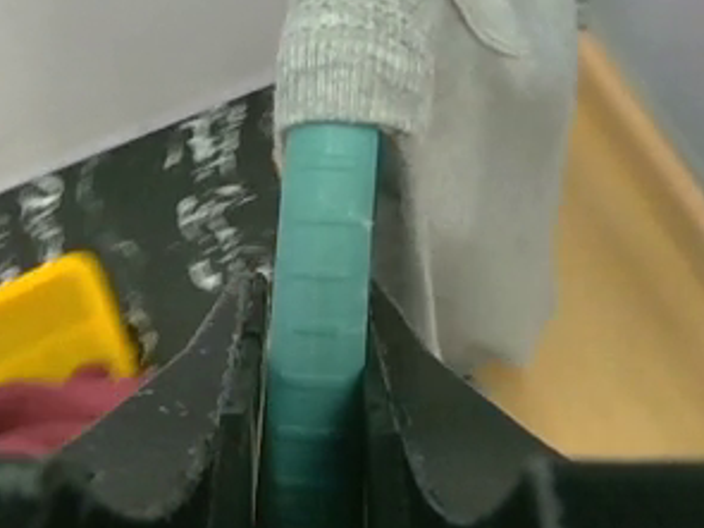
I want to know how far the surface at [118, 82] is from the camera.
Maybe 67 centimeters.

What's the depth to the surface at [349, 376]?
I'd estimate 11 centimeters.

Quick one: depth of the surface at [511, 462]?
8 centimeters from the camera.

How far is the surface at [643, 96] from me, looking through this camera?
Looks like 71 centimeters.

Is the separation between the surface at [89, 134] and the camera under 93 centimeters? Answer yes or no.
Yes

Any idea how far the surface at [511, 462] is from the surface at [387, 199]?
~5 centimeters

